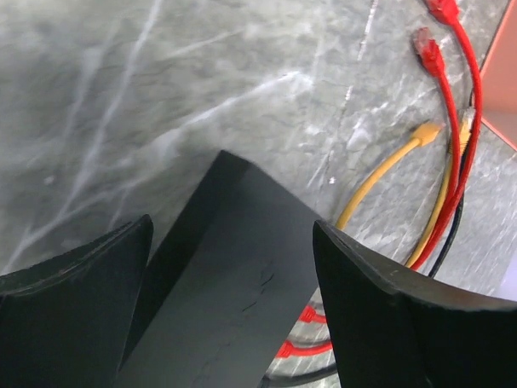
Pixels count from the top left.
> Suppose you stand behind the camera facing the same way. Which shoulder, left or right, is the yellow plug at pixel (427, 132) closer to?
Right.
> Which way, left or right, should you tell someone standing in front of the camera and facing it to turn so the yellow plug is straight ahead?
Left.
